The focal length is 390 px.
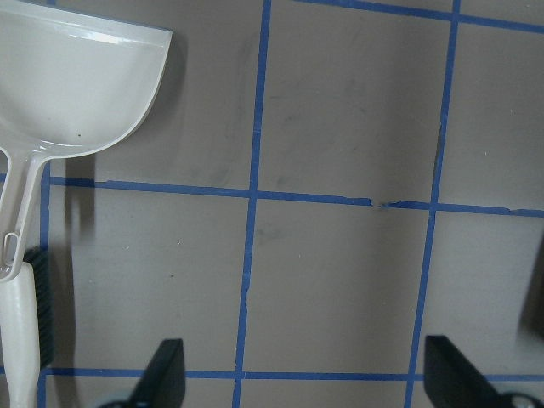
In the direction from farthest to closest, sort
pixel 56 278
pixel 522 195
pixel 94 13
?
1. pixel 522 195
2. pixel 56 278
3. pixel 94 13

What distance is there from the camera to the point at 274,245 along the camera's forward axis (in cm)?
49.9

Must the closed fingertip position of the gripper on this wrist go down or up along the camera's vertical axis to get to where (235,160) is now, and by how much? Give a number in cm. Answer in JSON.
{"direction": "up", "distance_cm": 11.0}

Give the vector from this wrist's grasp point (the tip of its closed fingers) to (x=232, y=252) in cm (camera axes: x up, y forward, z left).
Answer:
(-0.4, 33.5, 6.7)

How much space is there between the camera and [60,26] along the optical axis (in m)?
0.44

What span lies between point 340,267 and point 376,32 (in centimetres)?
29.8

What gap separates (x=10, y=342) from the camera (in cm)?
42.2

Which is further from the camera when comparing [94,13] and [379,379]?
[379,379]

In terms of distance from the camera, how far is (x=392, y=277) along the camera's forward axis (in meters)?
0.52

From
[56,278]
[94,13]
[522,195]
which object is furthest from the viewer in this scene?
[522,195]

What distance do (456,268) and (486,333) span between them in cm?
10.8

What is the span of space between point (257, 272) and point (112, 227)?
18.5 cm

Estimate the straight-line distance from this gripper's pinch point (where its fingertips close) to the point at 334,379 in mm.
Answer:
417

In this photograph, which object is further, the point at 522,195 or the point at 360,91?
the point at 522,195

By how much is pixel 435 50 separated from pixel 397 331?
0.37 metres

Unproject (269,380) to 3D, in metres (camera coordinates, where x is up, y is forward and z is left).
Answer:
(-0.237, 0.520, 0.010)

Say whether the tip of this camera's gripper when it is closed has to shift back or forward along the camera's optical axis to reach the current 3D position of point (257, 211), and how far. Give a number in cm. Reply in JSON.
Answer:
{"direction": "forward", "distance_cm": 33.2}

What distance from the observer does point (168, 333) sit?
0.50m

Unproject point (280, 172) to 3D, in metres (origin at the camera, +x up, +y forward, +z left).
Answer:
(0.035, 0.490, -0.004)

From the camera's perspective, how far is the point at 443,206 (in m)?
0.52

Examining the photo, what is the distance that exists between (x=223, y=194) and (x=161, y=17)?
0.22m

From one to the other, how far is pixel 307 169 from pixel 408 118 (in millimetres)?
145

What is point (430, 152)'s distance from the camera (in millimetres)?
507

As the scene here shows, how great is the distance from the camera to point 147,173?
18.61 inches

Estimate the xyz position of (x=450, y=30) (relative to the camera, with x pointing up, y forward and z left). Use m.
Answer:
(0.215, 0.492, -0.218)

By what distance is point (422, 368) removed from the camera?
54.2 cm

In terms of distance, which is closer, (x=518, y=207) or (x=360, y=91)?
(x=360, y=91)
